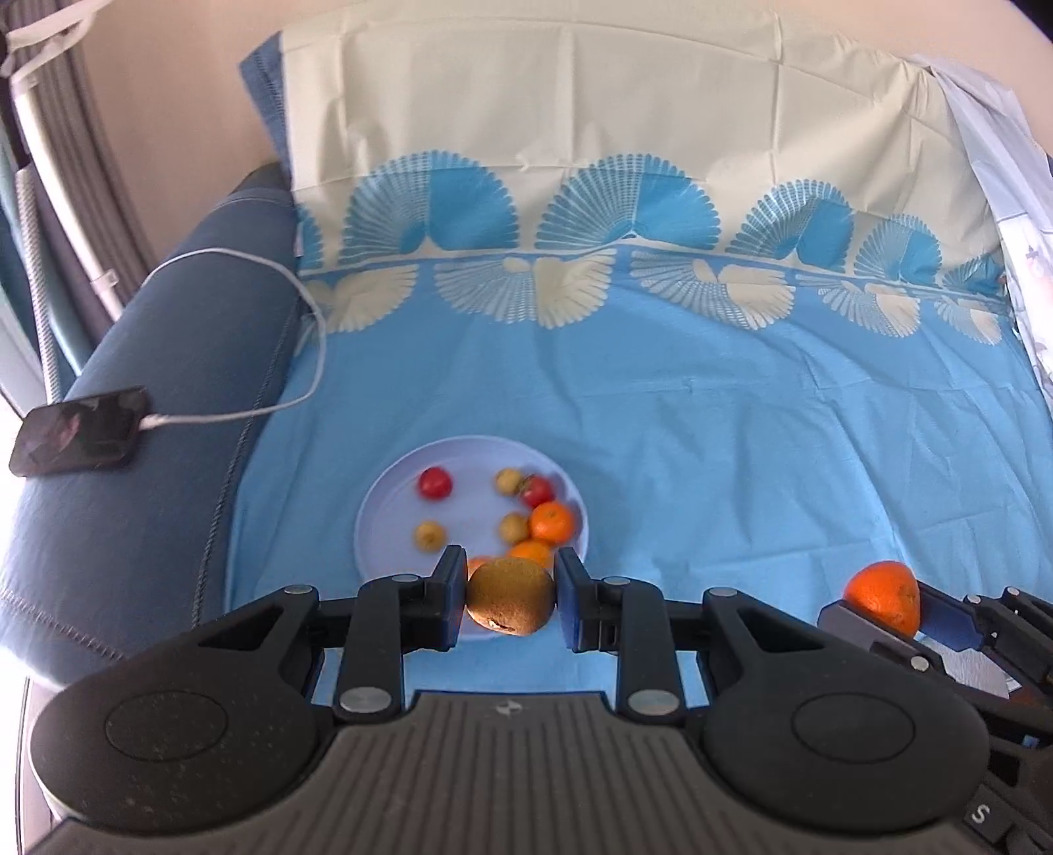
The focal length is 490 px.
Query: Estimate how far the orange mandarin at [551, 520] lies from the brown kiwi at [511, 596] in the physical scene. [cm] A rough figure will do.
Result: 27
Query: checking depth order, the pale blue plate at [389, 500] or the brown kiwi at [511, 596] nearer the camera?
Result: brown kiwi
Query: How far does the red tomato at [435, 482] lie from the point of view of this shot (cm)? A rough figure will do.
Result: 43
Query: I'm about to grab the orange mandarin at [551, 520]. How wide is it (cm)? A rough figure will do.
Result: 4
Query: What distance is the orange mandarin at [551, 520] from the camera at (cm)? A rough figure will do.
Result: 40
